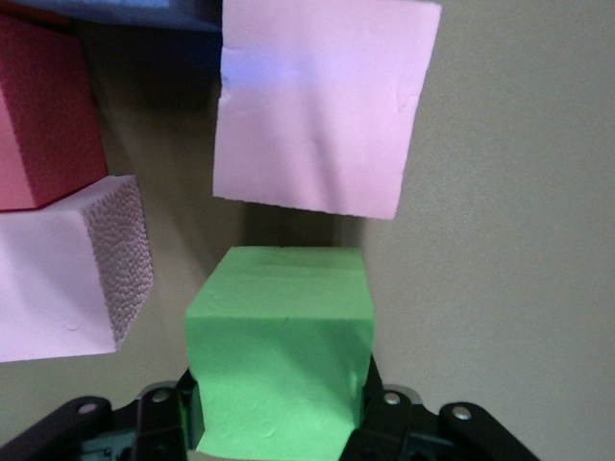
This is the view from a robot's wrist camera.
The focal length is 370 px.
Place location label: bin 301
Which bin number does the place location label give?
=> The label gives bin 301.
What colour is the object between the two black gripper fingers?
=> It is green.
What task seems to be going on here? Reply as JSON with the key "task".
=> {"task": "picking up or placing a block with a gripper"}
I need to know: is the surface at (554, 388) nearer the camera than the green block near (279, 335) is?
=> nope
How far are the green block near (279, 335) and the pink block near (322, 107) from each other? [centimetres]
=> about 6.9 cm
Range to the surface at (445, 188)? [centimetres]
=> about 17.3 cm
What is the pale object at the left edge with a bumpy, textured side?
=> It is a pale pink or lilac block.
